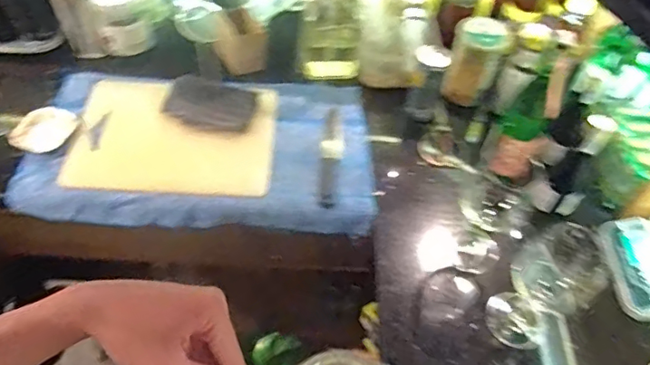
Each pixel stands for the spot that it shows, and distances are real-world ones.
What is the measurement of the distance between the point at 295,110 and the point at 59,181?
1.407 feet

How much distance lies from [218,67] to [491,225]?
63.1cm

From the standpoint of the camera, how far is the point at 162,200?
87.9 centimetres

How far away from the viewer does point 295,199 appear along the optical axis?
88.7cm

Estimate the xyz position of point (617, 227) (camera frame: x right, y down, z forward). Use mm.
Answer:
(478, 74, 854)

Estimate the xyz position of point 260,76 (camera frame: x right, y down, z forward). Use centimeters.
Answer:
(-13.1, -21.6, 107.1)

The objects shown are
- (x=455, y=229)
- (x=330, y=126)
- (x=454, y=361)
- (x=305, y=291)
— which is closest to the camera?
(x=454, y=361)

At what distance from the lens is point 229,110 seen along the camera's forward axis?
96.6cm

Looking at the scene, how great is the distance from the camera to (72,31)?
1.006 metres

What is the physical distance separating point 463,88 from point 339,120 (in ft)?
0.835

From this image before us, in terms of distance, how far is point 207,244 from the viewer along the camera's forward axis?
107.2 cm

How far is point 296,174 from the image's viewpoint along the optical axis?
0.919 m

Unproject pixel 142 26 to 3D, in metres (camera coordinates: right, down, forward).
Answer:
(-0.339, -0.290, 0.982)

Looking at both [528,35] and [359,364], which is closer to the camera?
[359,364]

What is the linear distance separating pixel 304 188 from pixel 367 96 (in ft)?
0.920

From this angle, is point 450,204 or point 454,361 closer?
point 454,361

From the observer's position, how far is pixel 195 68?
107.6cm

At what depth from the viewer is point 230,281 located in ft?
3.523

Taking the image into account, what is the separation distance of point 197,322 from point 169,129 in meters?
0.619

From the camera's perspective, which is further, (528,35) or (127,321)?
(528,35)

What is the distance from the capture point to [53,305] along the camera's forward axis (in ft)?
1.234

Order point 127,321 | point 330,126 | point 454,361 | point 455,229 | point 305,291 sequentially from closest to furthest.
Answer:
point 127,321, point 454,361, point 455,229, point 330,126, point 305,291

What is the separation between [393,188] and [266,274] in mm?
345
